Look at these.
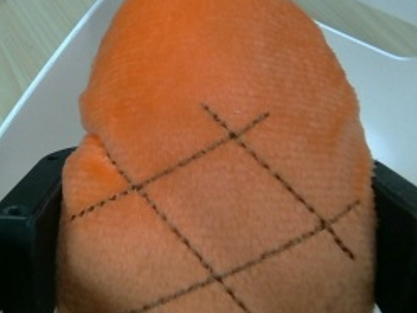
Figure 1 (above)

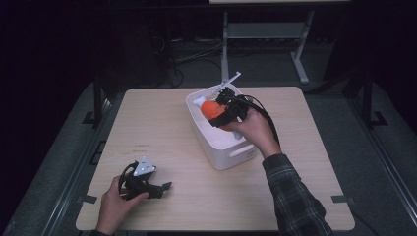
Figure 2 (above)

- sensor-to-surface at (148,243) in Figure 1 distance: 65 mm.
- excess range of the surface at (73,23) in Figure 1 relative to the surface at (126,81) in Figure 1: 226 mm.
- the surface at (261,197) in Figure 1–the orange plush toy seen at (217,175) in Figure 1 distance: 9 mm.
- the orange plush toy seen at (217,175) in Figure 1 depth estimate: 66 mm.
